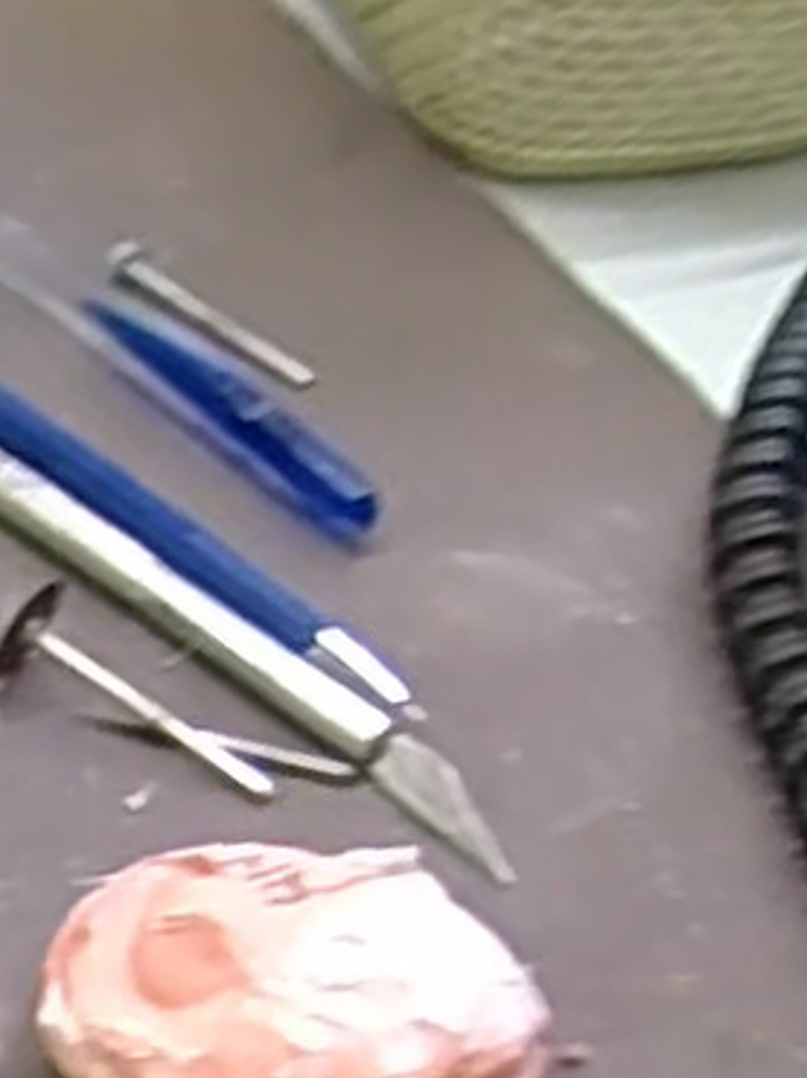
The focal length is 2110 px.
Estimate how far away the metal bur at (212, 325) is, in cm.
38.8
